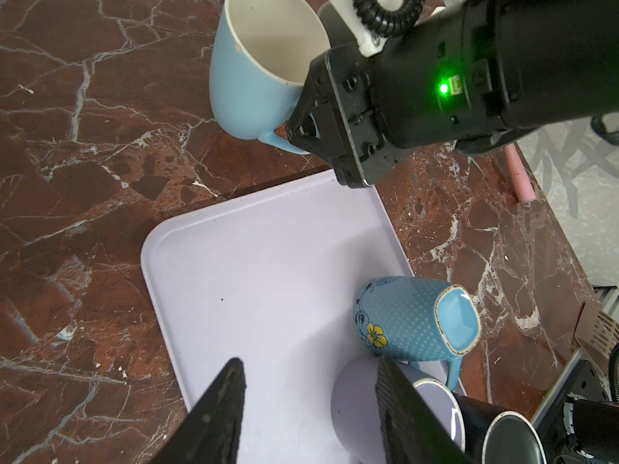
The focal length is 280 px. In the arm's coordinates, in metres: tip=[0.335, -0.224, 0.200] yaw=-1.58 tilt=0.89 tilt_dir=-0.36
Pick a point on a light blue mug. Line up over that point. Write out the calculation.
Light blue mug: pixel (270, 32)
Spot straight below the gripper: (228, 345)
Gap right in the image ≈ -0.003 m
Gap up in the image ≈ 0.233 m
Image right, in the arm's axes = (cos(yaw), sin(yaw)) = (cos(-1.58), sin(-1.58)) = (-0.009, -1.000)
Image up, in the arm's axes = (-sin(yaw), cos(yaw)) = (1.000, -0.009)
Move = gap right × image right + gap up × image up = -0.003 × (-0.009, -1.000) + 0.233 × (1.000, -0.009) = (0.233, 0.001) m
Goal = tip + move = (0.335, -0.224) + (0.233, 0.001) = (0.568, -0.223) m
Length of the move = √(0.233² + 0.001²) = 0.233 m
Lined up before the move (within 0.02 m)? 0.233 ≥ 0.02, so no
